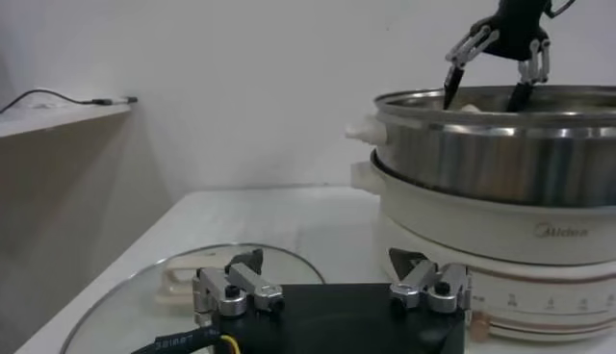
- Check which of point column 16, row 335 and point column 398, row 24 is farther from the camera.
= point column 16, row 335
- Does point column 141, row 87 appear deeper in the image than point column 573, row 119?
= yes
- So how much further back is point column 335, row 163 than point column 444, row 131, then in inches? Digits only.
= 17.8
- Would you say point column 119, row 208 sits under 60 in away from the camera?
= yes
- Could you tell me how far apart point column 444, row 131 and point column 119, row 208 really are in inches? Digits only.
= 30.8
